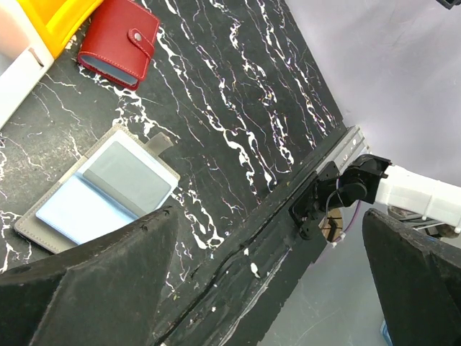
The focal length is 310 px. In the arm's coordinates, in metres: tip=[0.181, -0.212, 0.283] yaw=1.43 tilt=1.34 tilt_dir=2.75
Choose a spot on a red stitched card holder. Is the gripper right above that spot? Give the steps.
Red stitched card holder: at (117, 50)
Where the gripper would land: (85, 253)
Error right in the picture ≈ -0.020 m, after correcting for the viewing angle (in raw pixels, the point is right of the landing spot)
Error up in the picture ≈ 0.233 m
Picture right, in the arm's axes = (cos(yaw), sin(yaw)) = (cos(1.43), sin(1.43)) = (0.140, 0.990)
Picture up, in the arm's axes = (-sin(yaw), cos(yaw)) = (-0.990, 0.140)
Move = error right × picture right + error up × picture up = -0.020 × (0.140, 0.990) + 0.233 × (-0.990, 0.140) = (-0.233, 0.013) m
Goal = tip + move = (0.181, -0.212) + (-0.233, 0.013) = (-0.052, -0.199) m
Distance to move = √((-0.233)² + 0.013²) = 0.233 m
Lined up (within 0.02 m)? 0.233 ≥ 0.02, so no
